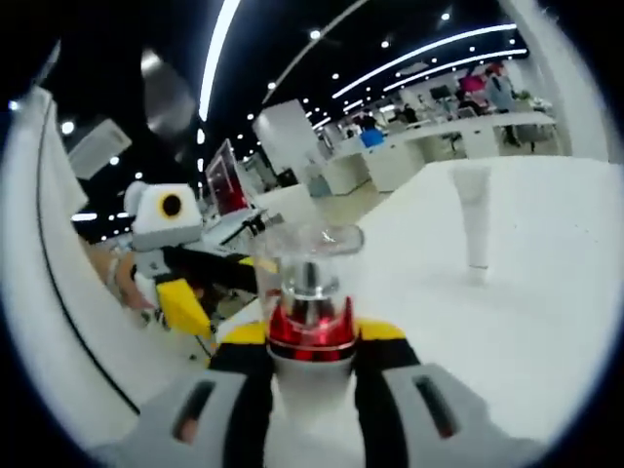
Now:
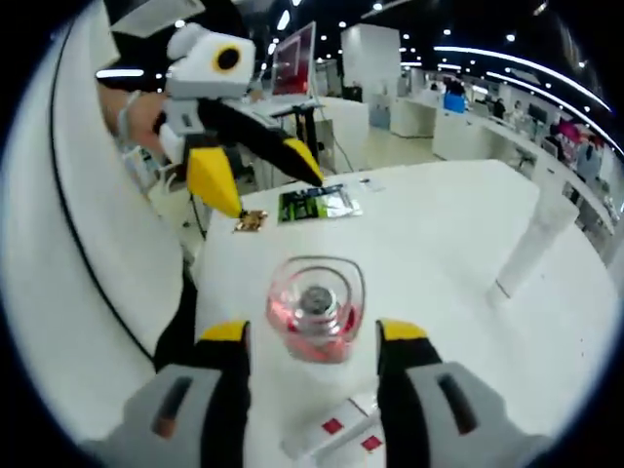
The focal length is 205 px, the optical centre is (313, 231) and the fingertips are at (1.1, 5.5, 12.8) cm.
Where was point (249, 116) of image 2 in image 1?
[208, 252]
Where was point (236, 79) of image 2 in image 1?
[185, 222]
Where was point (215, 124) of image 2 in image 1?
[183, 266]
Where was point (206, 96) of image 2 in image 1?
[168, 244]
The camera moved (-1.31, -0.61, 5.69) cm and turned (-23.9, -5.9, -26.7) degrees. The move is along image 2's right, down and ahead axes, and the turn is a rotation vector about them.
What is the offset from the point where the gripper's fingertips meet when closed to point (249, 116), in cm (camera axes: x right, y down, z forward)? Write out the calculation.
Match in image 1: (208, 252)
Lens distortion: too large to triangulate
Estimated depth ≈ 15.3 cm
Right of the camera ≈ -5.7 cm
Down from the camera ≈ -10.2 cm
From the fingertips = (right, down, depth) - fingertips = (-5.7, -10.2, 15.3) - (1.1, 5.5, 12.8) = (-6.8, -15.7, 2.5) cm
Would the fingertips close on that exact spot? no
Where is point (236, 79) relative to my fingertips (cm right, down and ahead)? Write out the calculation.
Match in image 1: (185, 222)
Lens distortion: too large to triangulate
Estimated depth ≈ 13.8 cm
Right of the camera ≈ -7.0 cm
Down from the camera ≈ -13.9 cm
From the fingertips = (right, down, depth) - fingertips = (-7.0, -13.9, 13.8) - (1.1, 5.5, 12.8) = (-8.1, -19.4, 1.0) cm
Would the fingertips close on that exact spot? no
